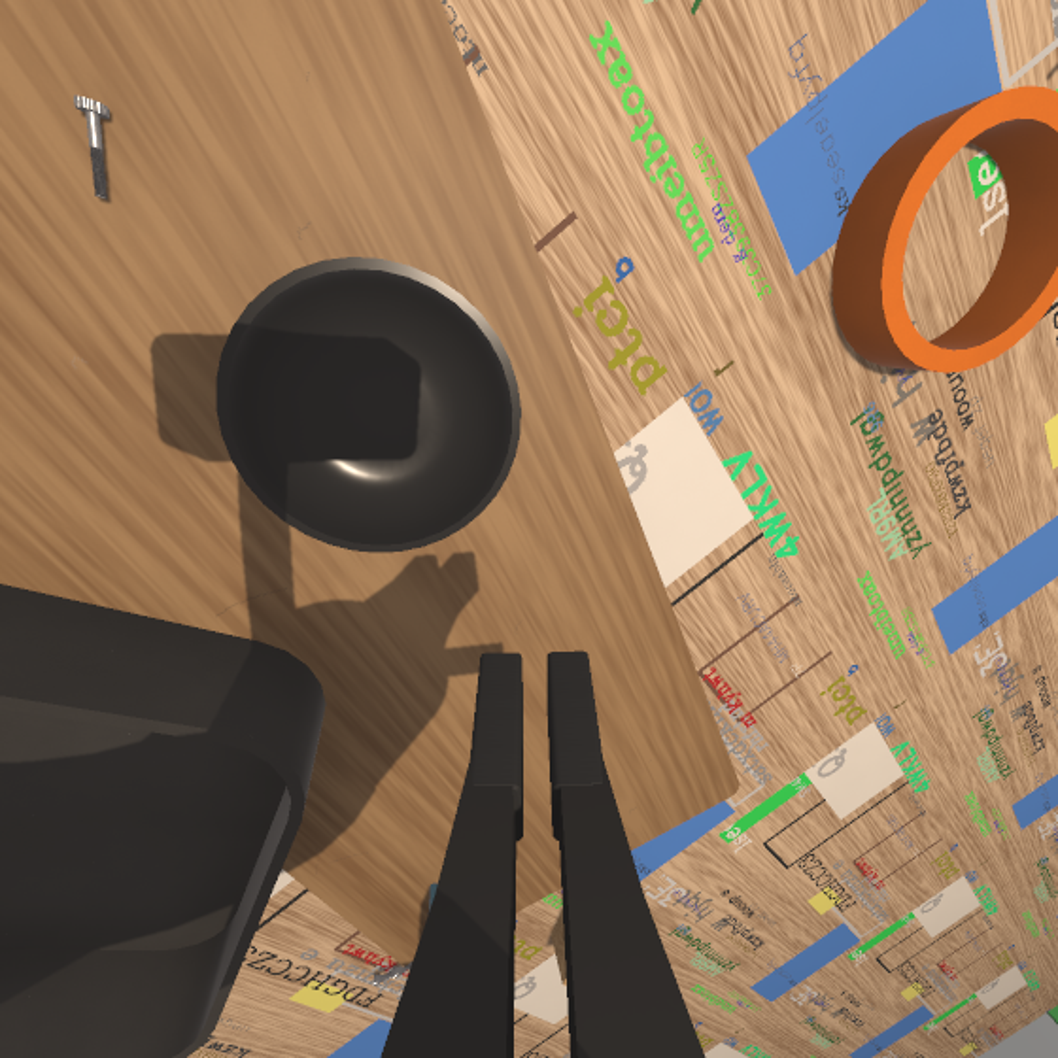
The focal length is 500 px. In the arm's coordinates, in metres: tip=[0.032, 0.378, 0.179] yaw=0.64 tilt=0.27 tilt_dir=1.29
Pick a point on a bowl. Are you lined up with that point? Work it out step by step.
Bowl: pixel (369, 405)
Spot straight below the gripper: (479, 523)
Offset right in the image ≈ -0.038 m
Offset up in the image ≈ 0.052 m
Image right, in the arm's axes = (cos(yaw), sin(yaw)) = (cos(0.64), sin(0.64)) = (0.802, 0.597)
Image up, in the arm's axes = (-sin(yaw), cos(yaw)) = (-0.597, 0.802)
Move = offset right * image right + offset up * image up = -0.038 * (0.802, 0.597) + 0.052 * (-0.597, 0.802) = (-0.062, 0.019) m
Goal = tip + move = (0.032, 0.378) + (-0.062, 0.019) = (-0.030, 0.397) m
Length of the move = sqrt((-0.062)^2 + 0.019^2) = 0.065 m
Lined up (within 0.02 m)? 0.065 >= 0.02, so no
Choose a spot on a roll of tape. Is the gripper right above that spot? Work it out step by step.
Roll of tape: pixel (892, 214)
Spot straight below the gripper: (479, 523)
Offset right in the image ≈ 0.151 m
Offset up in the image ≈ 0.109 m
Image right, in the arm's axes = (cos(yaw), sin(yaw)) = (cos(0.64), sin(0.64)) = (0.802, 0.597)
Image up, in the arm's axes = (-sin(yaw), cos(yaw)) = (-0.597, 0.802)
Move = offset right * image right + offset up * image up = 0.151 * (0.802, 0.597) + 0.109 * (-0.597, 0.802) = (0.056, 0.178) m
Goal = tip + move = (0.032, 0.378) + (0.056, 0.178) = (0.088, 0.556) m
Length of the move = sqrt(0.056^2 + 0.178^2) = 0.187 m
Lined up (within 0.02 m)? 0.187 >= 0.02, so no
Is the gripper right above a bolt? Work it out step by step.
Bolt: pixel (95, 140)
Spot straight below the gripper: (479, 523)
Offset right in the image ≈ -0.098 m
Offset up in the image ≈ 0.126 m
Image right, in the arm's axes = (cos(yaw), sin(yaw)) = (cos(0.64), sin(0.64)) = (0.802, 0.597)
Image up, in the arm's axes = (-sin(yaw), cos(yaw)) = (-0.597, 0.802)
Move = offset right * image right + offset up * image up = -0.098 * (0.802, 0.597) + 0.126 * (-0.597, 0.802) = (-0.154, 0.043) m
Goal = tip + move = (0.032, 0.378) + (-0.154, 0.043) = (-0.122, 0.421) m
Length of the move = sqrt((-0.154)^2 + 0.043^2) = 0.160 m
Lined up (within 0.02 m)? 0.160 >= 0.02, so no
